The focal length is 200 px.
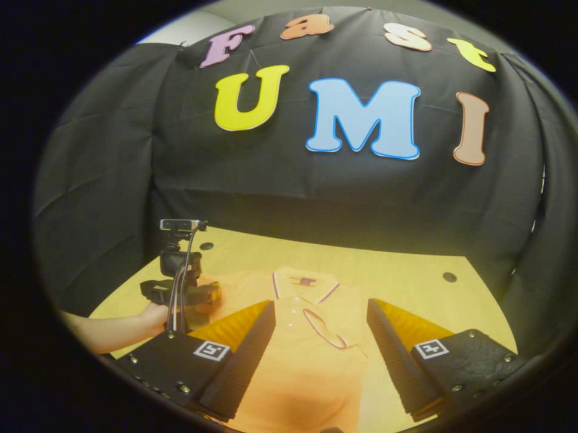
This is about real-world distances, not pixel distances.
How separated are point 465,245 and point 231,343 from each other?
80.8 cm

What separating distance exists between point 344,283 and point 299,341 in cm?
22.6

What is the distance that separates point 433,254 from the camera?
0.550m

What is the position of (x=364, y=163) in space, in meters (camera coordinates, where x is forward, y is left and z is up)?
(0.530, -0.223, 0.186)

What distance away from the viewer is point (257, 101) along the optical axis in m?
0.563

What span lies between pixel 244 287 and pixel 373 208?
1.521 ft

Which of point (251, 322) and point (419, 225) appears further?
point (419, 225)

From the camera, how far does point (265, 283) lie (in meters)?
0.461

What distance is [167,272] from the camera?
300 millimetres

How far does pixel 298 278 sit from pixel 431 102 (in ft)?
2.427

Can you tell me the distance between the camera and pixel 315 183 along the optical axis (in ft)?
1.961

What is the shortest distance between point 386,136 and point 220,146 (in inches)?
22.69

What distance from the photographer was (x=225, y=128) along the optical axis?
24.21 inches

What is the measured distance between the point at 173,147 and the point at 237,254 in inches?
25.17

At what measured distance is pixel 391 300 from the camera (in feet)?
1.258

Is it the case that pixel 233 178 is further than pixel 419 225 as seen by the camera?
Yes

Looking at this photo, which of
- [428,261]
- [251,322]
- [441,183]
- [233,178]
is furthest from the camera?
[233,178]

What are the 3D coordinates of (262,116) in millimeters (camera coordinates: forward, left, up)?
(565, 102, 380)

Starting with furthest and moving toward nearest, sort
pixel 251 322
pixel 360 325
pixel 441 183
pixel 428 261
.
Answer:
pixel 428 261
pixel 441 183
pixel 360 325
pixel 251 322

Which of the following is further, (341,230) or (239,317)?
(341,230)

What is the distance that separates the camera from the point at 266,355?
0.266m

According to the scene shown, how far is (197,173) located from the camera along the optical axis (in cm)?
72.0

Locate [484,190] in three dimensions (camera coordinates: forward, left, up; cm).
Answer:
(39.8, -66.5, 11.5)
